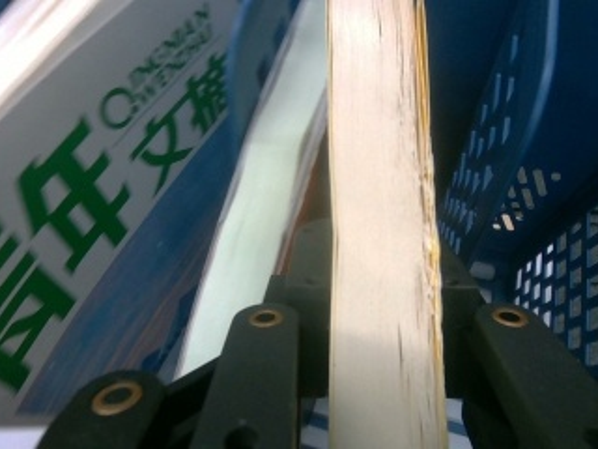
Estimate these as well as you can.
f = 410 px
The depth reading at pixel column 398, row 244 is 7cm.
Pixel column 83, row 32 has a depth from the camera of 13cm.
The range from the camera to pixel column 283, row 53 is 14cm.
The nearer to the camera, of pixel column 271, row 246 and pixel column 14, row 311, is pixel column 271, row 246.
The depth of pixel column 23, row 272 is 14cm.
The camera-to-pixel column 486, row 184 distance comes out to 14cm.
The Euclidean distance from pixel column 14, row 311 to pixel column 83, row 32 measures 9cm.
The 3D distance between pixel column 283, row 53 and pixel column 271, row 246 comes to 8cm.
